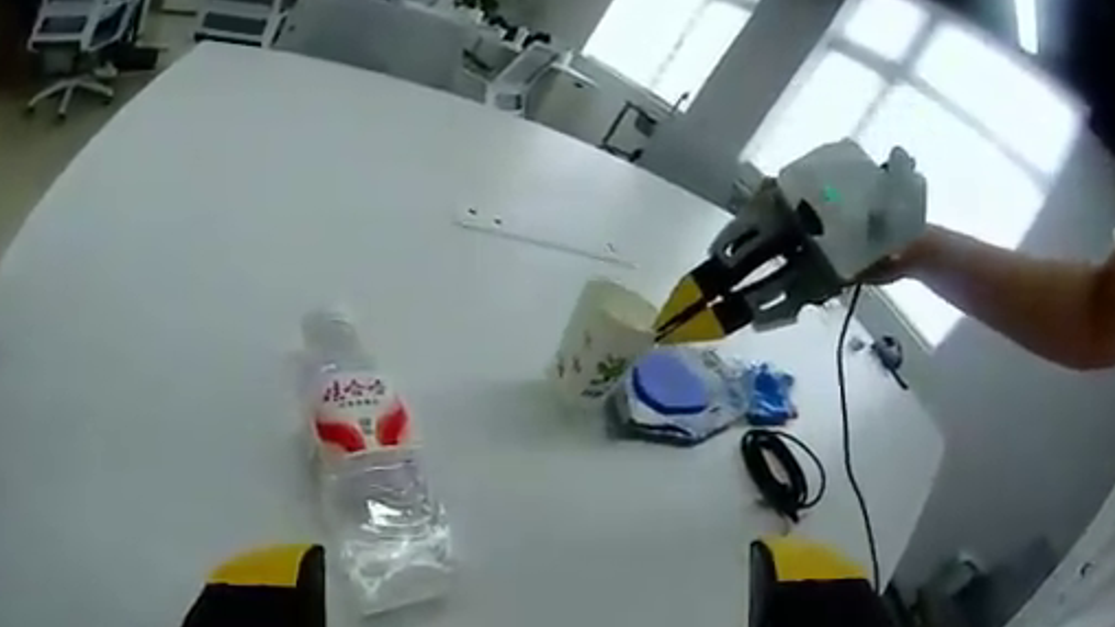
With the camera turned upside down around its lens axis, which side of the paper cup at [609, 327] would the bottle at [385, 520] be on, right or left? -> right
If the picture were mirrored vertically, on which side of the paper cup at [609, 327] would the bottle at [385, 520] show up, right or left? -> left
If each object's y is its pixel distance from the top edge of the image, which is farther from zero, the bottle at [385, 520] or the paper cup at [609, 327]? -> the bottle
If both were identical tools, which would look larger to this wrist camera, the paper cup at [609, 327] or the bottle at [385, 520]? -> the bottle
